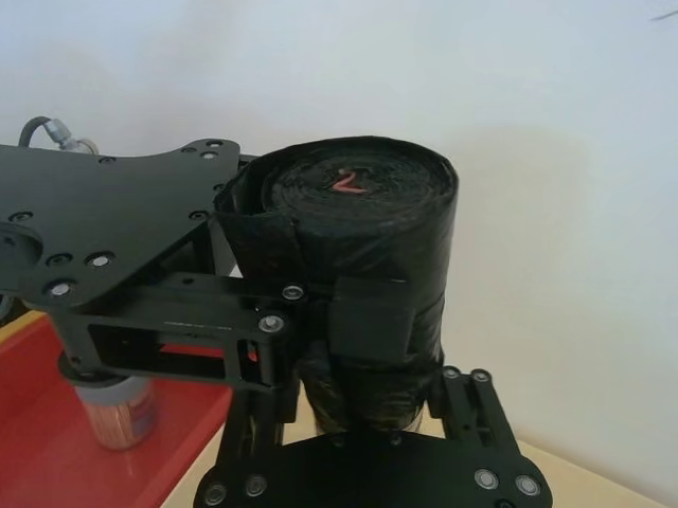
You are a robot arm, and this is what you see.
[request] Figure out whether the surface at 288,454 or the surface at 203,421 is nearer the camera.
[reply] Going with the surface at 288,454.
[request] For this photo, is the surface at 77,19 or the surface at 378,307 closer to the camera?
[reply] The closer one is the surface at 378,307.
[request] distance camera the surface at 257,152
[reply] That's 10.8in.
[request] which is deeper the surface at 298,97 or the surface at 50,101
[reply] The surface at 50,101 is deeper.
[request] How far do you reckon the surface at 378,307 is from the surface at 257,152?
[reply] The distance is about 8.3in.
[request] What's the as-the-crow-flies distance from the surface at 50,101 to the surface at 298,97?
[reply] They're about 8.5in apart.
